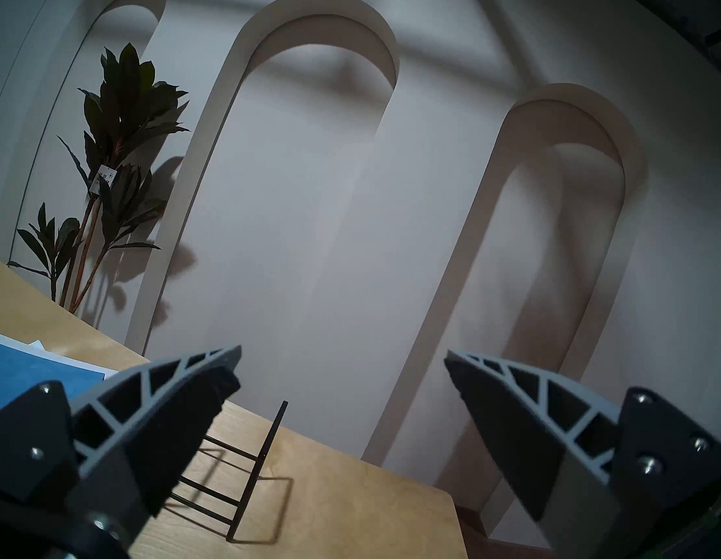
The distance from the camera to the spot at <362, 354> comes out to one hundred thirty-nine centimetres.
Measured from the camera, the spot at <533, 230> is one hundred fifty-one centimetres away.
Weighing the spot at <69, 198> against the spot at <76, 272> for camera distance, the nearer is the spot at <76, 272>.
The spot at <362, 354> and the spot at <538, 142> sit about one hundred thirty-three centimetres from each other.
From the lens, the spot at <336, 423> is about one hundred forty-two centimetres away.
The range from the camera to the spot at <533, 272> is one hundred fifty-three centimetres.
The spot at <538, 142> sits one hundred forty-eight centimetres from the camera.
